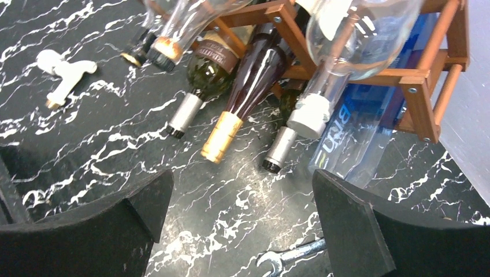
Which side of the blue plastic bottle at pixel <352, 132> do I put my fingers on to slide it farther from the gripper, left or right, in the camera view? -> left
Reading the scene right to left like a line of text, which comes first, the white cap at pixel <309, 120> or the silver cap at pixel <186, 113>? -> the white cap
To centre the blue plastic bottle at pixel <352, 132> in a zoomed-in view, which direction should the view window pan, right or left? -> right
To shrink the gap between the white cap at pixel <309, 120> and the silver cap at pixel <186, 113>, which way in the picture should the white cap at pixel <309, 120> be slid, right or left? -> left
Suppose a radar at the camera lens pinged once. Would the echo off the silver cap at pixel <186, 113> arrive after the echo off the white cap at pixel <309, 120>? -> yes
